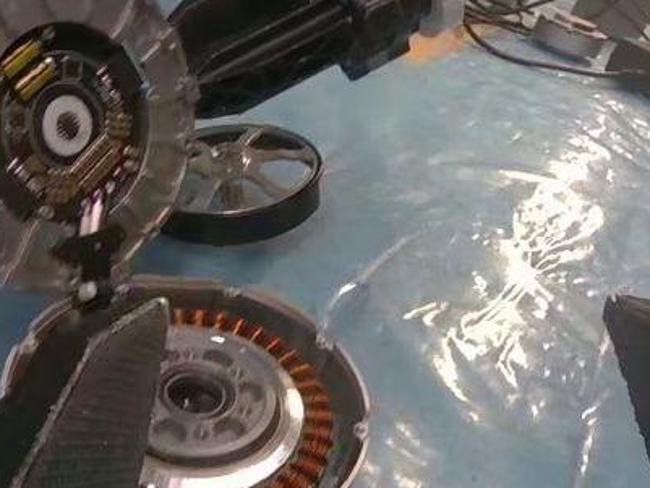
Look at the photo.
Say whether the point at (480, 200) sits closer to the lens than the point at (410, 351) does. No.
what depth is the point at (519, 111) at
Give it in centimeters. 55.0
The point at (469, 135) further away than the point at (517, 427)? Yes.
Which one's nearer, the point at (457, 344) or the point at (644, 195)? point at (457, 344)
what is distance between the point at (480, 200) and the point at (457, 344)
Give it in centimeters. 14.1
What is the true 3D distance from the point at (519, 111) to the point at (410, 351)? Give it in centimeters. 36.4
